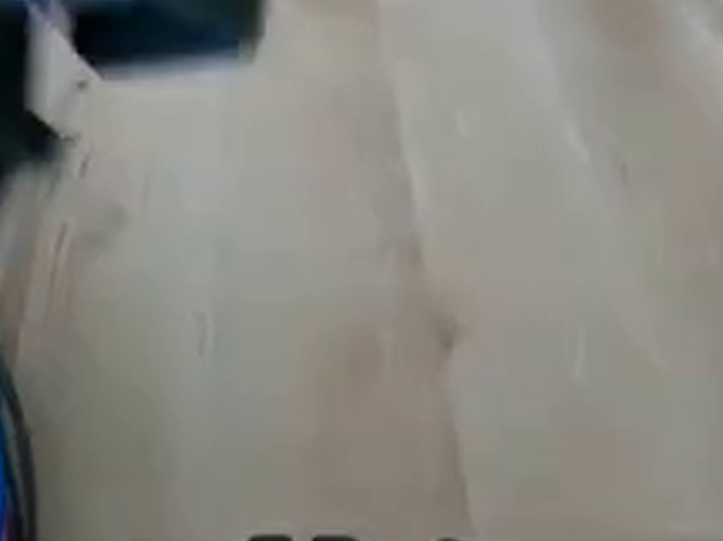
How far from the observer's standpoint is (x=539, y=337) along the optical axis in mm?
232

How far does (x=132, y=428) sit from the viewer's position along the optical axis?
212 millimetres

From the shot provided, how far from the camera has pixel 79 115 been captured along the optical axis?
0.300 meters

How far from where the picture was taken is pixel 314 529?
0.194m

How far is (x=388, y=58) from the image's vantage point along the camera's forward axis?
31.9cm

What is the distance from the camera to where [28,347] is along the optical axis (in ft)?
0.756

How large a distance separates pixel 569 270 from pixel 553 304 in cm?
1.2

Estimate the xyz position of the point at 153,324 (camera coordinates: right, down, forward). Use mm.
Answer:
(-46, 12, 236)

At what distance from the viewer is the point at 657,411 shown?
0.709ft

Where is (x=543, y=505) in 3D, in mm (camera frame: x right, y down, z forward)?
(32, 43, 199)

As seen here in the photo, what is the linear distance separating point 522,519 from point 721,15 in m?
0.190

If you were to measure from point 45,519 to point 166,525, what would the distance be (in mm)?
23

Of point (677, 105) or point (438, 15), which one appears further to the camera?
point (438, 15)

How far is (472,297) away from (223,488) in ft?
0.238

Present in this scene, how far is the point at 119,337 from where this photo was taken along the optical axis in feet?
0.761

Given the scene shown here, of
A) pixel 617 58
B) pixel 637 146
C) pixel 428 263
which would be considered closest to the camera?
pixel 428 263

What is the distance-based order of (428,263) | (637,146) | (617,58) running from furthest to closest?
1. (617,58)
2. (637,146)
3. (428,263)

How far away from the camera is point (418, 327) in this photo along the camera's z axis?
23.4 centimetres

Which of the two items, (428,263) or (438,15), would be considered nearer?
(428,263)

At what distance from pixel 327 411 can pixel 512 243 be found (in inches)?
2.57

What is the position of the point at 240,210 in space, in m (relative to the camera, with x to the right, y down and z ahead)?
(-0.030, -0.014, 0.266)

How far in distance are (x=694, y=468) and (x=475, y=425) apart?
0.129 ft

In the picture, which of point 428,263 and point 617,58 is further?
point 617,58
